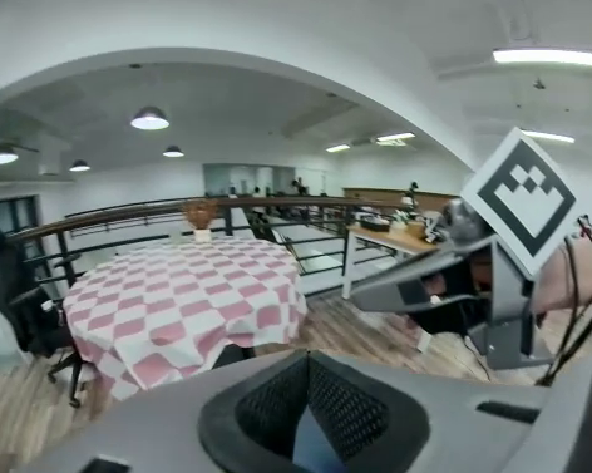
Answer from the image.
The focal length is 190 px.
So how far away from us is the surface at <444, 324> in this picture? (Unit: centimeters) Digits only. 13.9
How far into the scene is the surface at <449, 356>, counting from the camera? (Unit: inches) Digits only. 38.8
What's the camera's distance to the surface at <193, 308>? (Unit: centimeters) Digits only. 44.9
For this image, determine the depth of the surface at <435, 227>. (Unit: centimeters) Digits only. 123.6
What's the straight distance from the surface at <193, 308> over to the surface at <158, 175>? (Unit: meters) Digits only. 5.766
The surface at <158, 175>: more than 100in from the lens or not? yes
